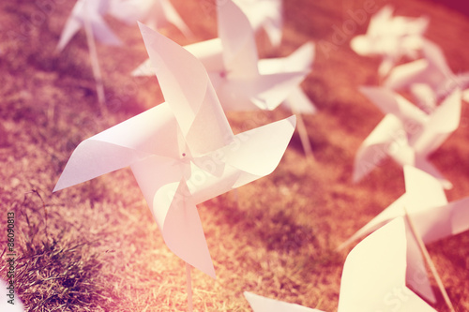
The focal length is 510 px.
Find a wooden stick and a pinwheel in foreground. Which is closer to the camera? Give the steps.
Wooden stick: at (95, 65), depth ≈ 68.7 cm
Pinwheel in foreground: at (181, 151), depth ≈ 48.6 cm
Comparison: 48.6 < 68.7
Answer: pinwheel in foreground
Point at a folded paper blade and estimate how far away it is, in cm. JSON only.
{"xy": [188, 92], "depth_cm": 46.8}
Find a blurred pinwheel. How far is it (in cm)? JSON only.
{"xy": [406, 133], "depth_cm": 66.2}
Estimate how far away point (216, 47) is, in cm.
55.3
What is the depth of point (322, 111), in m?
0.847
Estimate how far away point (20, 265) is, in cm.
46.1
